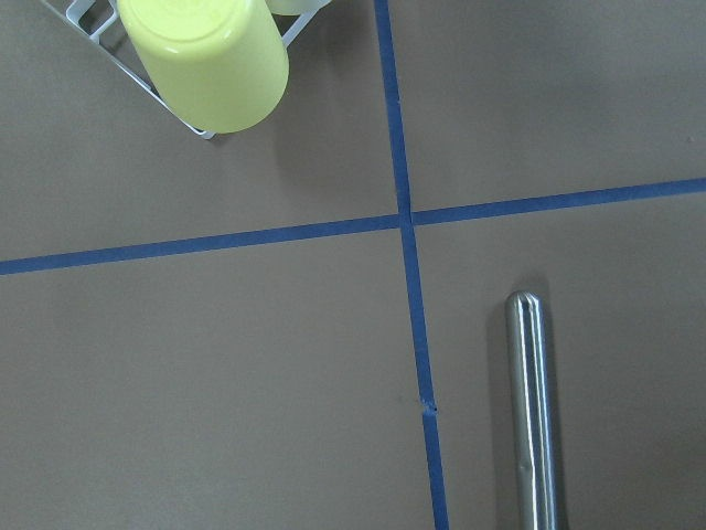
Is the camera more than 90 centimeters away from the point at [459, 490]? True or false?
False

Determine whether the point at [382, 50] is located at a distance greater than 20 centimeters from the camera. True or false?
True

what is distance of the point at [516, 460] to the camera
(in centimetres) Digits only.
35.8

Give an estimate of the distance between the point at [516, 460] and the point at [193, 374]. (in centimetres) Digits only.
23.7

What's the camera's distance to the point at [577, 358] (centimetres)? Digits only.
36.4

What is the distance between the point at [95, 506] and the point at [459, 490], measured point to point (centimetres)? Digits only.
26.5

